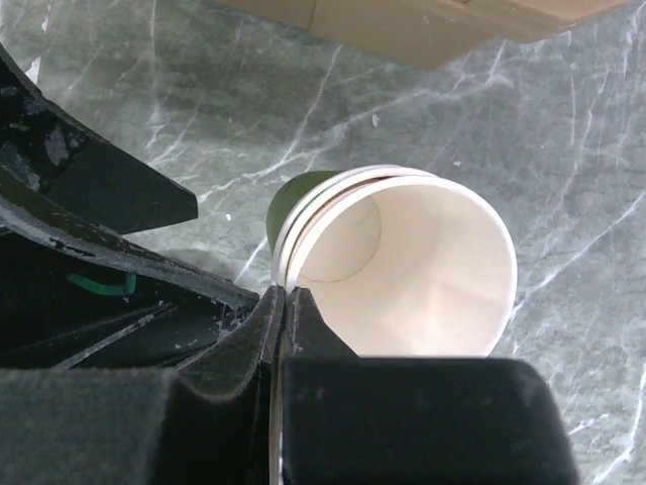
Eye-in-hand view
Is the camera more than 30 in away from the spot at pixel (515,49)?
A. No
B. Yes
A
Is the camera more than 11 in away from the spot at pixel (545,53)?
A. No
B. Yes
B
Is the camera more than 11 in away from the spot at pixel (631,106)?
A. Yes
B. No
A
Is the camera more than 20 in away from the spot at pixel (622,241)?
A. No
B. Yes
A
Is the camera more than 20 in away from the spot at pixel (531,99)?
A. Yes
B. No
B
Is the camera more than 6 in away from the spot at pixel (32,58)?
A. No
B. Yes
B
